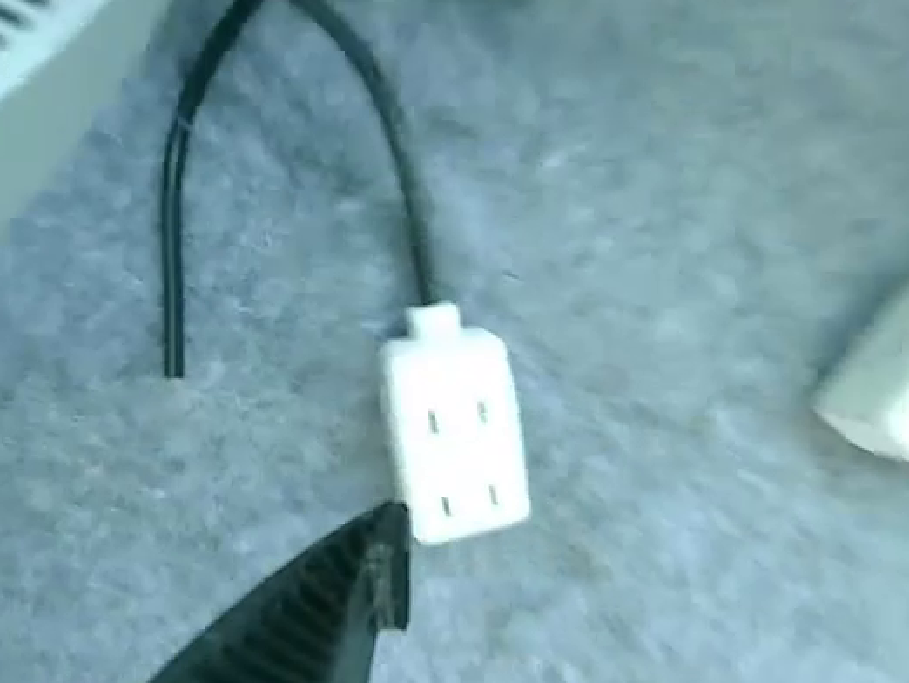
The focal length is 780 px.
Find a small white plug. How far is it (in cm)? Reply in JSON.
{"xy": [450, 398], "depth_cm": 19.2}
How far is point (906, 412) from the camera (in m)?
0.188
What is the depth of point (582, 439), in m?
0.206
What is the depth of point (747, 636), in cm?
22.3
